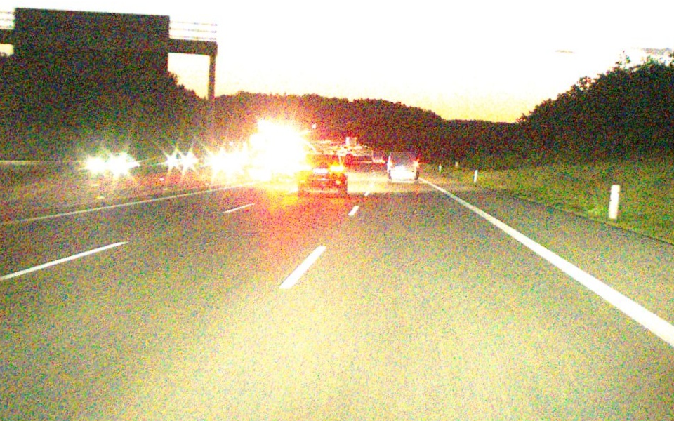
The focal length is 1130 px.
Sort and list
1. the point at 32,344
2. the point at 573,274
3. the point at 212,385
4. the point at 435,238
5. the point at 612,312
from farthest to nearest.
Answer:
1. the point at 435,238
2. the point at 573,274
3. the point at 612,312
4. the point at 32,344
5. the point at 212,385

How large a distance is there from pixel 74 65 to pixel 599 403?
62955 mm

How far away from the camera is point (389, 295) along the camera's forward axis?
12.9m

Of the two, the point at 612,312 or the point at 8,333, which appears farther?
the point at 612,312

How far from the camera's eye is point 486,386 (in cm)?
761

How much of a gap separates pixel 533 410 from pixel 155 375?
2.71 metres

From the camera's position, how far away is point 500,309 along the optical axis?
11.6 m

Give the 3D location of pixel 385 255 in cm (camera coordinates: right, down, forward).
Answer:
(79, 68, 1833)

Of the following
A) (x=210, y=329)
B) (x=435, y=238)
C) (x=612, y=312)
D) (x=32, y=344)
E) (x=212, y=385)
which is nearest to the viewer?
(x=212, y=385)

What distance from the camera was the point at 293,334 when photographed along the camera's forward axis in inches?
395

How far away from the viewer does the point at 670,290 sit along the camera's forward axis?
13.6 m

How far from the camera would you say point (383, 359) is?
8.72 meters

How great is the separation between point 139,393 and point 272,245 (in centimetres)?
1242

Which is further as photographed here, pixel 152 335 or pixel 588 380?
pixel 152 335

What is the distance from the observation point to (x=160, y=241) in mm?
20387

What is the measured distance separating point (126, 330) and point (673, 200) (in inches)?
1166

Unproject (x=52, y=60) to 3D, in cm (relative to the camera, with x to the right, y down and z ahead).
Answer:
(-1648, -832, 6708)

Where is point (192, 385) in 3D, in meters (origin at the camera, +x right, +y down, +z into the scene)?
(-0.96, 1.12, 7.76)

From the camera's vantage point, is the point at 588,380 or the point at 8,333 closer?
the point at 588,380

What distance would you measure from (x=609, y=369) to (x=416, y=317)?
293 cm

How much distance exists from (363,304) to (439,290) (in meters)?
1.62

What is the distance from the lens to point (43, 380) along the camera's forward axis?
7919 mm

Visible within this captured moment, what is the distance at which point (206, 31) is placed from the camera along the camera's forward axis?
65.5 m
